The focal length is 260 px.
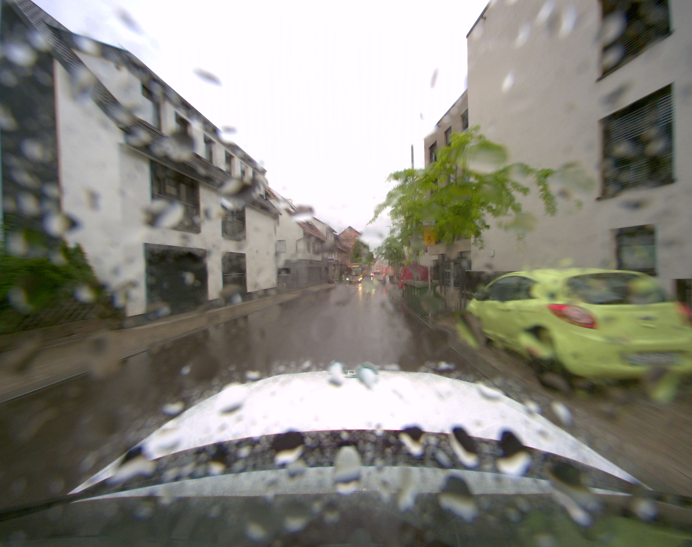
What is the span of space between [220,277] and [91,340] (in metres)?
6.28

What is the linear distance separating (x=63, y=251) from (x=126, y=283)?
1.52 m

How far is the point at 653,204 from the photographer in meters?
6.63

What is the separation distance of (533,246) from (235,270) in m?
14.0

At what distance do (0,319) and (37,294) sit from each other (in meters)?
0.69

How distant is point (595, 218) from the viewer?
797 centimetres

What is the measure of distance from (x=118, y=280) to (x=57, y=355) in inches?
117

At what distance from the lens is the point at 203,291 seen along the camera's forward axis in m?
11.3

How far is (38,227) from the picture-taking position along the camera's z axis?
7.83m

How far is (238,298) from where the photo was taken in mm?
13722

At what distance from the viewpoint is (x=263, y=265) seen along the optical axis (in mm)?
16956

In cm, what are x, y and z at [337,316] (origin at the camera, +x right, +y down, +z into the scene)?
(-46, 154, 915)

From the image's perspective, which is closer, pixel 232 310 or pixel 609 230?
pixel 609 230

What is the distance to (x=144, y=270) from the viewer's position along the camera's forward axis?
8208 mm

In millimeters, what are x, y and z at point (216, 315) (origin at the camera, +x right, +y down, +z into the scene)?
(-5256, 1680, 10095)

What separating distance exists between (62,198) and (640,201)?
53.6 ft

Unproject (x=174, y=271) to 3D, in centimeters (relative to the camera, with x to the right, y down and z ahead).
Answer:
(-686, -1, 1009)

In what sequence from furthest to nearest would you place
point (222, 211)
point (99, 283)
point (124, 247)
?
1. point (222, 211)
2. point (124, 247)
3. point (99, 283)

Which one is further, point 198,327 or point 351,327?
point 198,327

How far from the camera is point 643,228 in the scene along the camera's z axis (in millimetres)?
6983

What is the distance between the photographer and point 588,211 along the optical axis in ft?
26.8

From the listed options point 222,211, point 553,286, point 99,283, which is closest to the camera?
point 553,286

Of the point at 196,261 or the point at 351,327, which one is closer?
the point at 351,327
